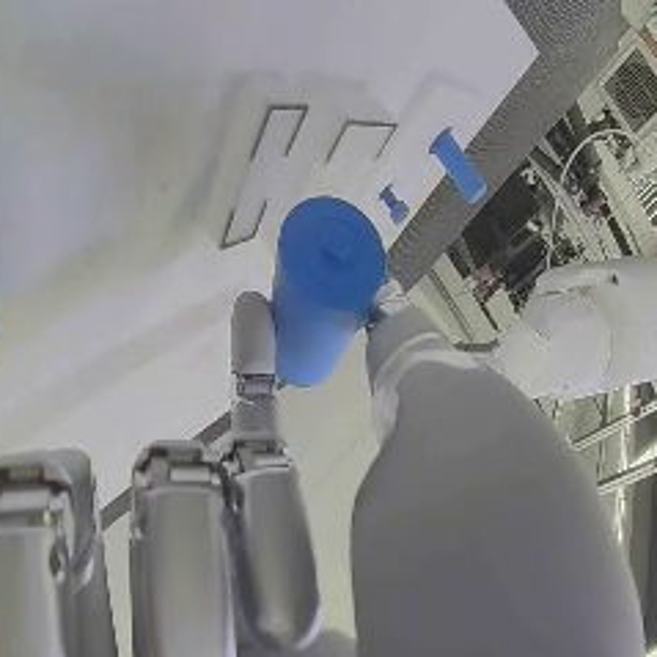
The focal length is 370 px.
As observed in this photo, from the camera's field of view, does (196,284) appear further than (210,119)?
Yes

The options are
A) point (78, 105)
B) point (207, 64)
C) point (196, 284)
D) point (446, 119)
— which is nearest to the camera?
point (78, 105)

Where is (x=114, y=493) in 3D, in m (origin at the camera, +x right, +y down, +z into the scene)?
(-0.199, 0.115, 0.290)

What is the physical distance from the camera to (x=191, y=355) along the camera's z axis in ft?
0.744

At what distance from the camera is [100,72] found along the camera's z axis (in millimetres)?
74

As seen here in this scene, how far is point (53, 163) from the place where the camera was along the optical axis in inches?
3.10

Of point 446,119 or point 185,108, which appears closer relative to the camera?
point 185,108

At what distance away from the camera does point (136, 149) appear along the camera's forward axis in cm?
9.8

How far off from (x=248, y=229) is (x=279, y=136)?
4.2cm

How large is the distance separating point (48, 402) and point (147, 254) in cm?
7.5

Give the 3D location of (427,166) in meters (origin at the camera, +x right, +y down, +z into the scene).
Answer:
(0.077, -0.104, 0.282)

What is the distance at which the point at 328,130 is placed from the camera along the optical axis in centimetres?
13.9

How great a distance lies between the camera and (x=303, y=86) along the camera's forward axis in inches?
5.17

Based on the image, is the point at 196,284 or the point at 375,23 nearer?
the point at 375,23

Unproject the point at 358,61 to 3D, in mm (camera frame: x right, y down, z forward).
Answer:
(13, -88, 141)

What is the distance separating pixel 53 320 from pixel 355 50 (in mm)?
140

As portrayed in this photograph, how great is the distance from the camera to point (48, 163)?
7.7cm

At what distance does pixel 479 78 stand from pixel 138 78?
0.742 feet

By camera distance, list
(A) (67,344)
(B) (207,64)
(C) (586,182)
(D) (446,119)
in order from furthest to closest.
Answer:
(C) (586,182)
(D) (446,119)
(A) (67,344)
(B) (207,64)

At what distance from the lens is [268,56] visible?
0.110m

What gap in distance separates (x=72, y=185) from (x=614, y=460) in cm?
252.9

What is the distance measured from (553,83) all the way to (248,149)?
0.430 meters

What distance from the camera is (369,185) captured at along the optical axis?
22.9cm
